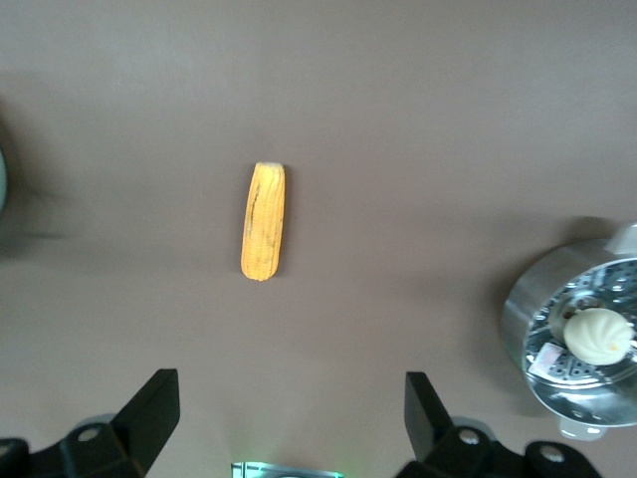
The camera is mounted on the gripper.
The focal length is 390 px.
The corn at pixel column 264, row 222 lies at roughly 0.487 metres from the camera.
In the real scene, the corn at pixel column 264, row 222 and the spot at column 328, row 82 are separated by 0.192 metres, point to point.
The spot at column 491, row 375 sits 0.582 metres from the camera.
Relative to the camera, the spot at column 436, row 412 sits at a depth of 0.118 metres.
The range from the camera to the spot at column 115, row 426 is 0.112 metres.
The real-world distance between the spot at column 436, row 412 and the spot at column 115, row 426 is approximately 0.096 metres.
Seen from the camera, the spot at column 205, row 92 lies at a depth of 0.487 metres.
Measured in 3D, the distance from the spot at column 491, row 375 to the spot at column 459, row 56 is 0.454 metres.
